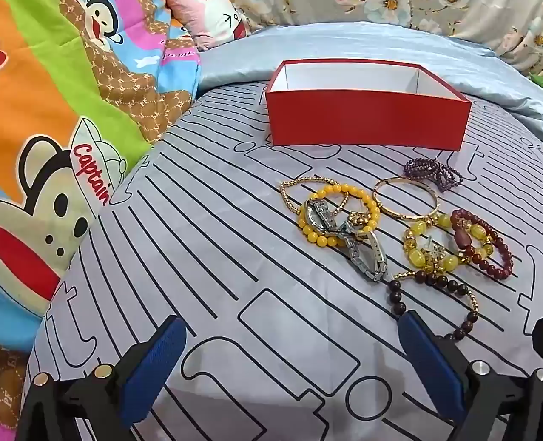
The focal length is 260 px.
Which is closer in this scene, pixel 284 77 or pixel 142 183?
pixel 142 183

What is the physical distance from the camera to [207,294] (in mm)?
171

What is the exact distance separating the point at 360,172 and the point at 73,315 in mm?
294

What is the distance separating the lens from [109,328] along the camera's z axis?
0.515 ft

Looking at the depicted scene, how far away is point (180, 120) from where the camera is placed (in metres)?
0.40

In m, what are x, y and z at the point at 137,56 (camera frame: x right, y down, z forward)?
(-0.319, -0.385, 0.464)

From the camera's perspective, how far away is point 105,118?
289 millimetres

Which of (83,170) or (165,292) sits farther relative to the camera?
(83,170)

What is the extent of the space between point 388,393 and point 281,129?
0.843 ft

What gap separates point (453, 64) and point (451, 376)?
78.0 centimetres

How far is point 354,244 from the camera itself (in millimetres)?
172

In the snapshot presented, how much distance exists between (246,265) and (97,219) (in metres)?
0.20

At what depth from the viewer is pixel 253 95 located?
0.43 metres

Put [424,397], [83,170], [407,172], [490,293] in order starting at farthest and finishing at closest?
[83,170]
[407,172]
[490,293]
[424,397]

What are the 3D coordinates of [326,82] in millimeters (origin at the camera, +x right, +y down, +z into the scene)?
(86, -228, 380)

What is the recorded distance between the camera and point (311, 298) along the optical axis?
0.16 meters

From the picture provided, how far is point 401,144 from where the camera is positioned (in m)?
0.26
